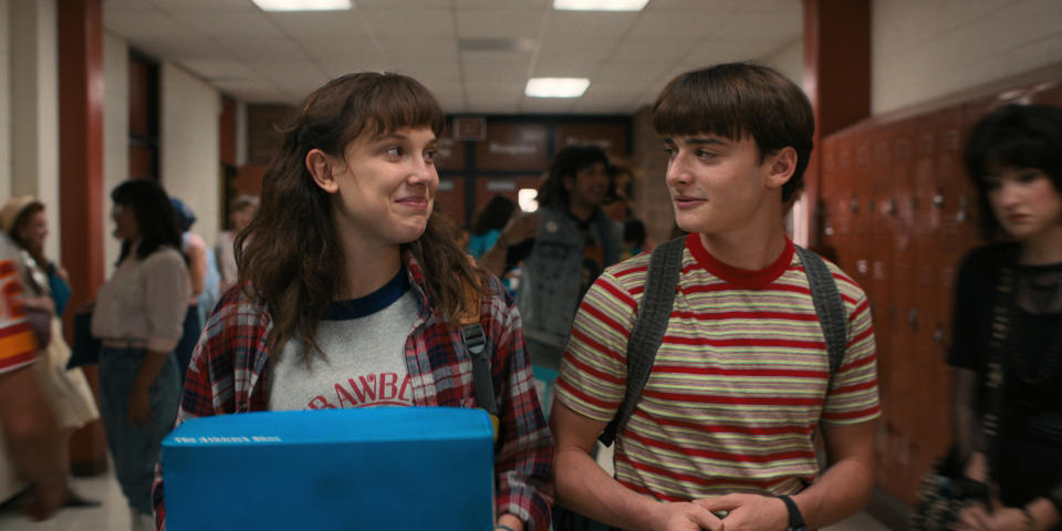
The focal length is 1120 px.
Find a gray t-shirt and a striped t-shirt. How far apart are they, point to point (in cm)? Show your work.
Gray t-shirt: pixel (352, 355), depth ~ 175.2 cm
Striped t-shirt: pixel (720, 376), depth ~ 176.5 cm
Gap across the image ~ 58.2 cm
Depth gap = 176.5 - 175.2 = 1.3 cm
Straight-line distance = sqrt(gap across the image**2 + depth gap**2) = sqrt(58.2**2 + 1.3**2) = 58.2 cm
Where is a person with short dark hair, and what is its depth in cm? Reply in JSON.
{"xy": [563, 249], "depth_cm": 335.1}
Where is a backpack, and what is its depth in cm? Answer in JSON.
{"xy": [662, 314], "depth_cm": 178.2}
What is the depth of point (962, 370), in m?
2.122
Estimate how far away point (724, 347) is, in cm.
177.7
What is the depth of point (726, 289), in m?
1.814
